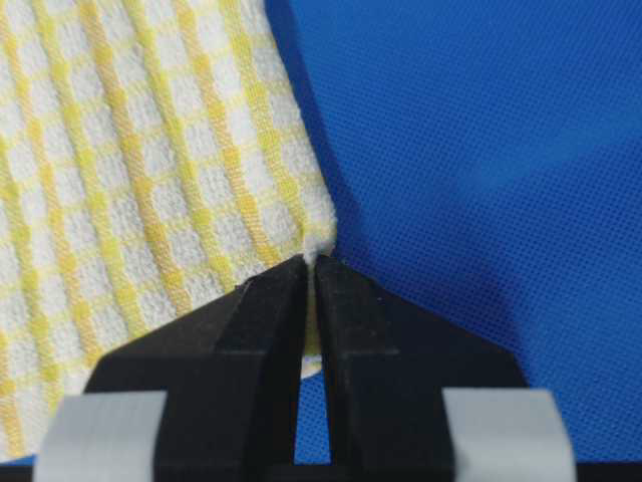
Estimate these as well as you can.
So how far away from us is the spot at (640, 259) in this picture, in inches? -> ~6.2 in
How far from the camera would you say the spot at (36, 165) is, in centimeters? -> ~17.9 cm
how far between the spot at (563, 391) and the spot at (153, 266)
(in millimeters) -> ~108 mm
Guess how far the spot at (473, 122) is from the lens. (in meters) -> ~0.168 m
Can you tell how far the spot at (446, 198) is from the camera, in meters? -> ~0.167 m
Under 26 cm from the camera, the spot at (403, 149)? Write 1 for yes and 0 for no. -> 1
